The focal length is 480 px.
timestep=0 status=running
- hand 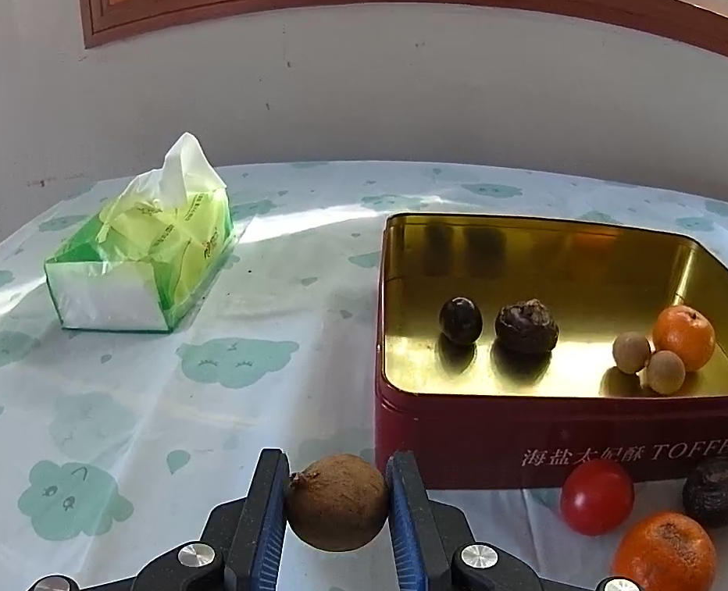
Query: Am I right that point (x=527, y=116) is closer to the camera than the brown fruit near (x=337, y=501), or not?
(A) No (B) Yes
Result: A
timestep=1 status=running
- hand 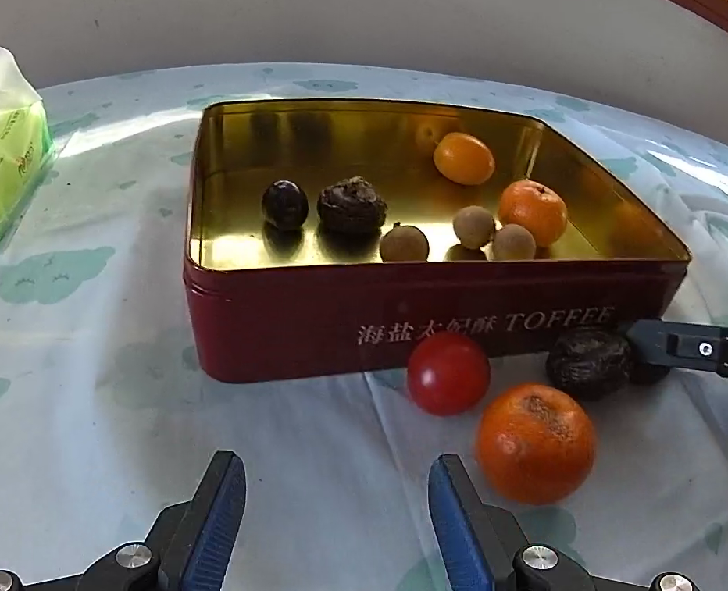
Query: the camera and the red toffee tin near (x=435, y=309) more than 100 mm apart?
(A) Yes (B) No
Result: A
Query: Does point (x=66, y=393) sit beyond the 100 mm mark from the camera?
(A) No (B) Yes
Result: B
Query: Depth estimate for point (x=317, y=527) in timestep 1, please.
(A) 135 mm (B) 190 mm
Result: A
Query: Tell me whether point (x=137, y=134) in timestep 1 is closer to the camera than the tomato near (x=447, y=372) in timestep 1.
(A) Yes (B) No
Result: B
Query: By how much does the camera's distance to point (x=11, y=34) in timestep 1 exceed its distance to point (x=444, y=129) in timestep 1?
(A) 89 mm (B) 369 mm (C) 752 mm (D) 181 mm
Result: D
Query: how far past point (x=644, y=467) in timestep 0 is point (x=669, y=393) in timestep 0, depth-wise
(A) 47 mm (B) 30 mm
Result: A
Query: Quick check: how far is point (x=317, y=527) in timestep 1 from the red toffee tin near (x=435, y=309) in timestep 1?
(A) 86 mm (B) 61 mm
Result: A
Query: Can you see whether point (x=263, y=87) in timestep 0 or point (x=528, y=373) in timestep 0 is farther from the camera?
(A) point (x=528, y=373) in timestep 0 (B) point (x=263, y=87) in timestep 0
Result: B
